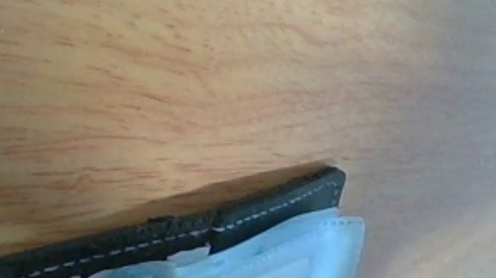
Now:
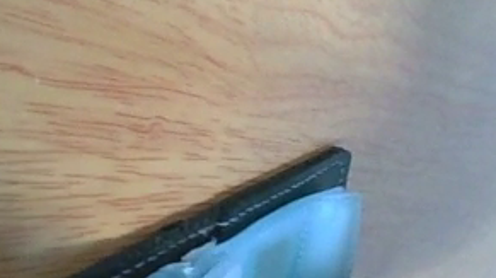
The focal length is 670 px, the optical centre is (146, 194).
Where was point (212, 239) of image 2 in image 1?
moved
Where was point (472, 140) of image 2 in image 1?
[484, 124]
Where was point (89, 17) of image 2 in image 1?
out of view
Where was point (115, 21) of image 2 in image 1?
[16, 75]
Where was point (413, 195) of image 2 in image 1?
[415, 190]
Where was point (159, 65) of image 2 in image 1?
[82, 113]
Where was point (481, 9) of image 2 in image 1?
out of view
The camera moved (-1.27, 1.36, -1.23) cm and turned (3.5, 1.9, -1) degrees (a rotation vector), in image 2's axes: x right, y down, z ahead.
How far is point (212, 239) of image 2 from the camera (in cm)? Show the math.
Match in image 1: it moved, so can't triangulate
Depth ≈ 12.1 cm
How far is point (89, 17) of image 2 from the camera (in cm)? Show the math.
Match in image 1: out of view, so can't triangulate
Depth ≈ 8.3 cm
